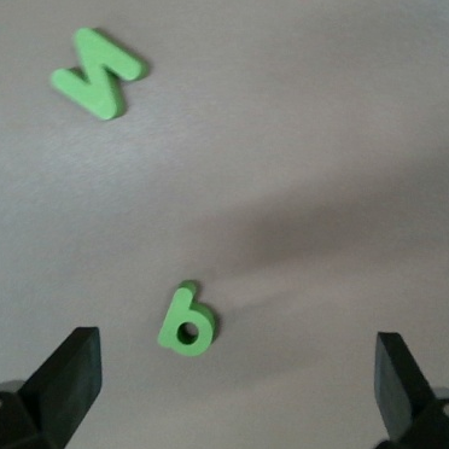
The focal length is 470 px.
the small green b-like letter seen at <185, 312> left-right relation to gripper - Left
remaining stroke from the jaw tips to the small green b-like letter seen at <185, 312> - 2.1 inches
